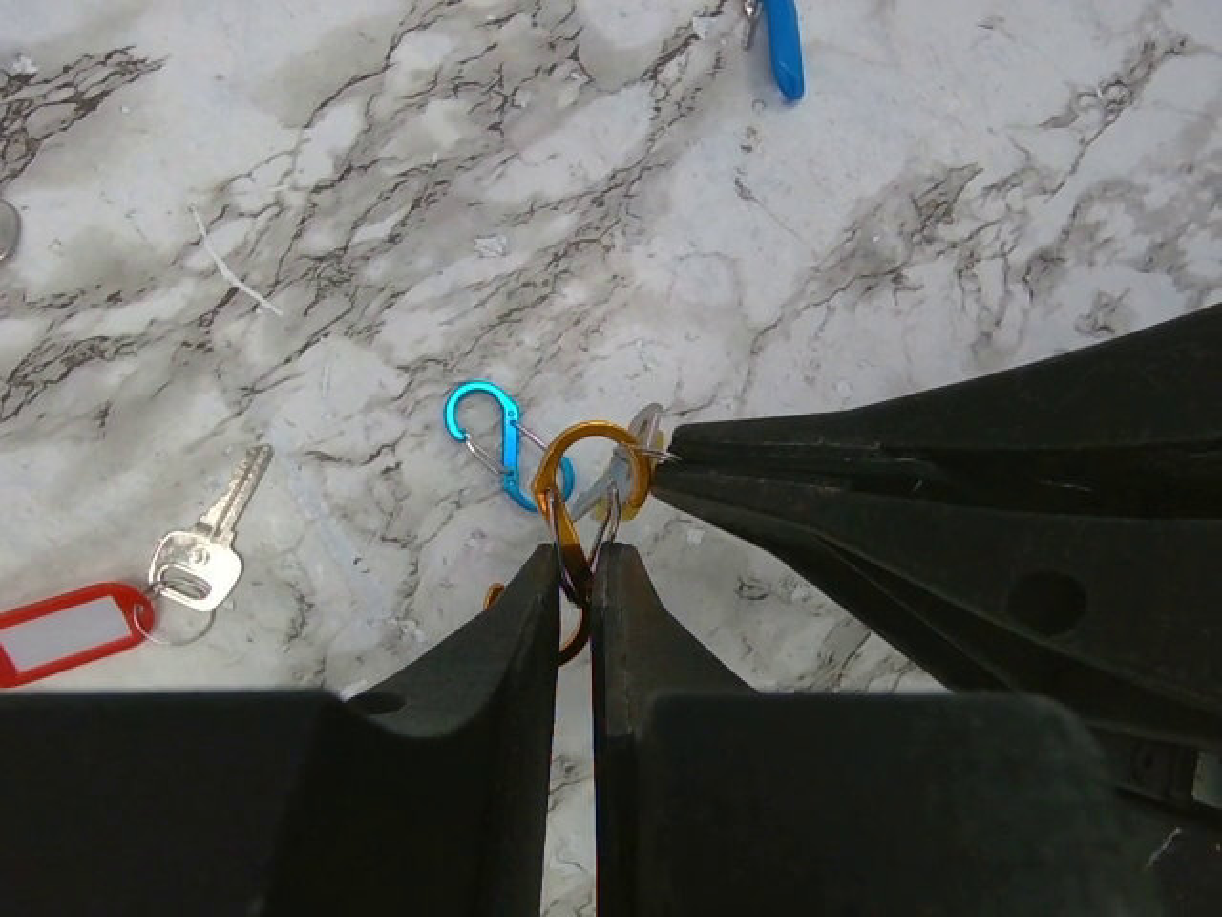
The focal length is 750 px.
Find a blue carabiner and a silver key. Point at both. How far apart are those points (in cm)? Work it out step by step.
Blue carabiner: at (510, 415), depth ≈ 24.9 cm
Silver key: at (197, 564), depth ≈ 22.5 cm
Gap across the image ≈ 10.3 cm
Depth gap = 24.9 − 22.5 = 2.4 cm
Distance = √(gap across the image² + depth gap²) = √(10.3² + 2.4²) = 10.6 cm
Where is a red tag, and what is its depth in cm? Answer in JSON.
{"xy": [58, 635], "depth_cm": 21.1}
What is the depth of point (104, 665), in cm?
21.7
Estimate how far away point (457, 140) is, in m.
0.257
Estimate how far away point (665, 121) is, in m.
0.278
